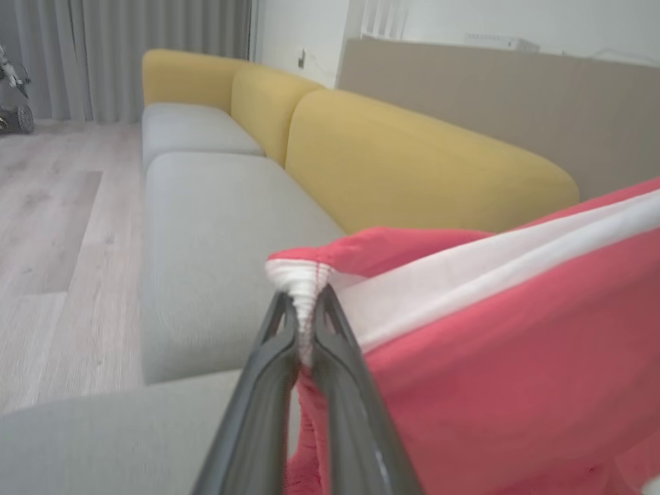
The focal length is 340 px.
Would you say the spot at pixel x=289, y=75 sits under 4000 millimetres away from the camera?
yes

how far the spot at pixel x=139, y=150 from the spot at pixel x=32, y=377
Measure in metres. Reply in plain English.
Measured in 3D, the distance from the spot at pixel x=139, y=150 to the spot at pixel x=32, y=377 is 2.084 metres.

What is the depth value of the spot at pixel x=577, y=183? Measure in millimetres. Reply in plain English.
From the lens, the spot at pixel x=577, y=183 is about 805 millimetres away.

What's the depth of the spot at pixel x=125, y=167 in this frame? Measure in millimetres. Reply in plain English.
The estimated depth of the spot at pixel x=125, y=167 from the camera is 2070 millimetres.

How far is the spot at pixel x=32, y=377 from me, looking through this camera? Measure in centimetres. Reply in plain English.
From the viewpoint of this photo, the spot at pixel x=32, y=377 is 74.8 centimetres away.

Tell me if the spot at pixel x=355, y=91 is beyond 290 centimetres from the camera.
no

